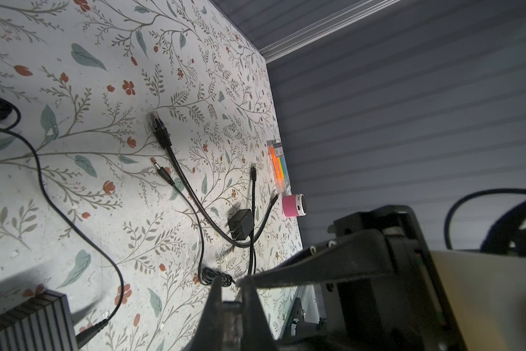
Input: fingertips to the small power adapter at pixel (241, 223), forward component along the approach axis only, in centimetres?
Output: About 22.2 cm.
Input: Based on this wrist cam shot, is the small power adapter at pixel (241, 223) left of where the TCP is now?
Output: Nope.
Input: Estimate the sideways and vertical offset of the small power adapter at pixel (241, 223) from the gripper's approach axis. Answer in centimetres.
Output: Right by 2.0 cm; down by 15.4 cm.
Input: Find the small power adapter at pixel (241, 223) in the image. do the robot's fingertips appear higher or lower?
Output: Lower.
